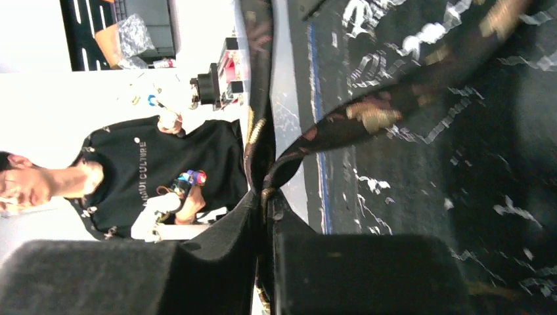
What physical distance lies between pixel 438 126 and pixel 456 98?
1.9 cm

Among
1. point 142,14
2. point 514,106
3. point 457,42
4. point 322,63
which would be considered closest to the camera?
point 514,106

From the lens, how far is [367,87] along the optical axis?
219 mm

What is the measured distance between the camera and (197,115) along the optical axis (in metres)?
1.100

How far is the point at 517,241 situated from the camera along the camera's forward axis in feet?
0.420

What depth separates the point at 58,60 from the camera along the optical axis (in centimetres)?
211.6

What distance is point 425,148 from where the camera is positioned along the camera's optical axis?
0.565 ft

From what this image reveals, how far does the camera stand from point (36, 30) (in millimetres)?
2046

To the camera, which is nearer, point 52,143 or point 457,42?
point 457,42

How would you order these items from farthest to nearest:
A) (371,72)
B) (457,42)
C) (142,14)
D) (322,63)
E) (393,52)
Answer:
(142,14) → (322,63) → (371,72) → (393,52) → (457,42)

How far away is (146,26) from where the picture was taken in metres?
1.910

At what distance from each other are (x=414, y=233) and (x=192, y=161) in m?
0.966

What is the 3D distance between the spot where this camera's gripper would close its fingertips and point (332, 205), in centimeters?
17.9

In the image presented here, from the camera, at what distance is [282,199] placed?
12.2 centimetres

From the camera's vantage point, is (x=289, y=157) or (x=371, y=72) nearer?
(x=289, y=157)

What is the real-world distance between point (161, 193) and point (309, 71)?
0.849 metres

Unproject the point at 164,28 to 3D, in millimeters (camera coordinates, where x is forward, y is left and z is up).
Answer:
(1940, 786, 906)

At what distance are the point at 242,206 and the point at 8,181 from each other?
101.4 centimetres

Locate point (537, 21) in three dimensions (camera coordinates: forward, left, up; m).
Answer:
(0.109, -0.100, 0.054)

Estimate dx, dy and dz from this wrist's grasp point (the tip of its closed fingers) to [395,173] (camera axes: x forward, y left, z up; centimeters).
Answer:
(5.4, -9.1, 0.8)

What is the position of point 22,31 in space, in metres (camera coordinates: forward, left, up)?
(2.022, 1.835, 0.922)

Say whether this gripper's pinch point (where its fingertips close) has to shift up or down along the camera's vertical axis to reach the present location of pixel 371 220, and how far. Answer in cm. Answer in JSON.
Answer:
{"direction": "down", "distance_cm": 3.3}

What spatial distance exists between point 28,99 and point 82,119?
279mm

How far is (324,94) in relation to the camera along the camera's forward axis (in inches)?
11.55

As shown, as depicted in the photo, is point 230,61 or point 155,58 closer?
point 230,61

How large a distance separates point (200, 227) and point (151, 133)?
15.92 inches

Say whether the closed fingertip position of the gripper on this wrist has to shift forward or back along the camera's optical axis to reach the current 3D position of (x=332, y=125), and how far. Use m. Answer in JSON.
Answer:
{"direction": "back", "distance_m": 0.024}
